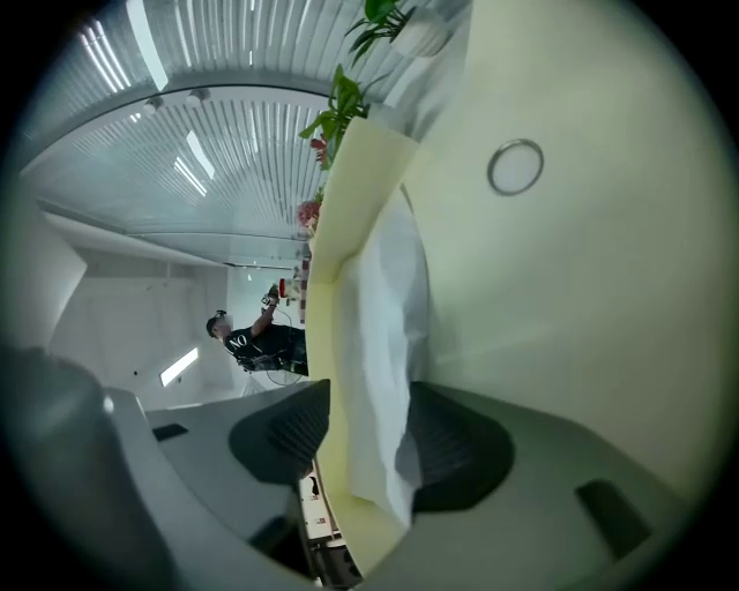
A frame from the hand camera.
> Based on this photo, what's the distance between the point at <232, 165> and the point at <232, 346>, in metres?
Roughly 1.5 m.
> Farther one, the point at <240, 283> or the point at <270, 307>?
The point at <240, 283>.
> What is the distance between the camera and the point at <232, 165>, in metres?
Roughly 0.4 m.
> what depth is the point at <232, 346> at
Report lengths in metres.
Roughly 1.3 m.
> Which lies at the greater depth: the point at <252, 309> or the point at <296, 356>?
The point at <252, 309>.
